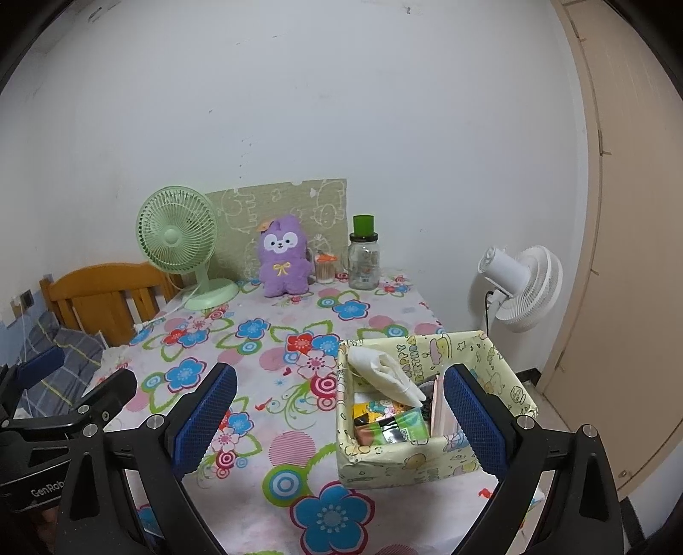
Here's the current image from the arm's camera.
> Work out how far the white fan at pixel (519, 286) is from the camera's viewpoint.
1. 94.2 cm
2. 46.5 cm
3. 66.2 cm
3
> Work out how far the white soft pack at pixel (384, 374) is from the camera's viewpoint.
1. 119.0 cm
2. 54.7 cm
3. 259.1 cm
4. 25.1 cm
4
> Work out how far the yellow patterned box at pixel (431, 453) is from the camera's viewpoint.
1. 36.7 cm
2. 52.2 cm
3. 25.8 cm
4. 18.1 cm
4
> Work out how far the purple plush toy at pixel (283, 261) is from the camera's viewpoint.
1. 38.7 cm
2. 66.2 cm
2
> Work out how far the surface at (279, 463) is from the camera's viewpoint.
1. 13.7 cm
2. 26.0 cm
2
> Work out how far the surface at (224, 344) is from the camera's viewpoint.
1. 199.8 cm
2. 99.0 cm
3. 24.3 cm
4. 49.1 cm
4
